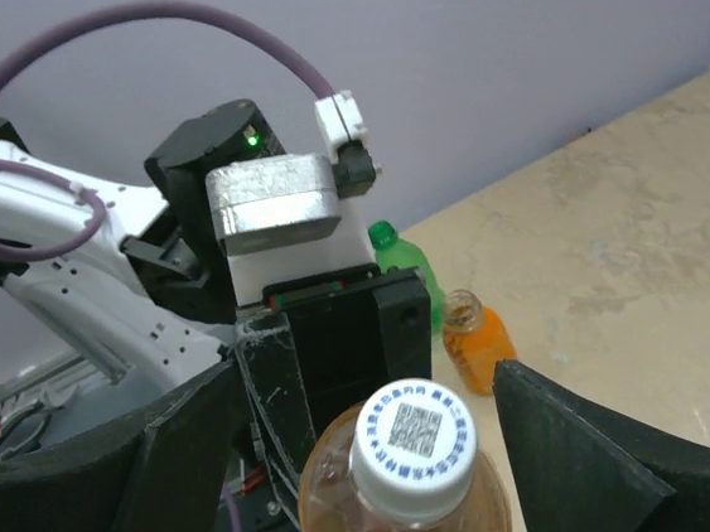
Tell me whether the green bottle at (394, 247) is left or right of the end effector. Right.
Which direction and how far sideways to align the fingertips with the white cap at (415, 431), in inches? 0.5 inches to the right.
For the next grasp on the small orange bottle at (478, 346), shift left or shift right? Right.
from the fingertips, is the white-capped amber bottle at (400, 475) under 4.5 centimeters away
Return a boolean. True
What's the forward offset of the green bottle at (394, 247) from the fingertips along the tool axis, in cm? Approximately 34.5 centimeters.
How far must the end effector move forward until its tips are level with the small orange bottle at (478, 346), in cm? Approximately 23.0 centimeters.
